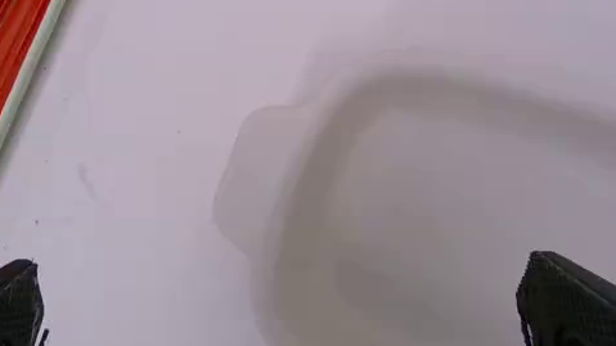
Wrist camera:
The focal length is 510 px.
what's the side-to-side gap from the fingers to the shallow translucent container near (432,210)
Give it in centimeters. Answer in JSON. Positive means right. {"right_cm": 6.8}
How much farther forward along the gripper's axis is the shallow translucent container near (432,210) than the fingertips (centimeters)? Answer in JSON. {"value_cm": 11.4}
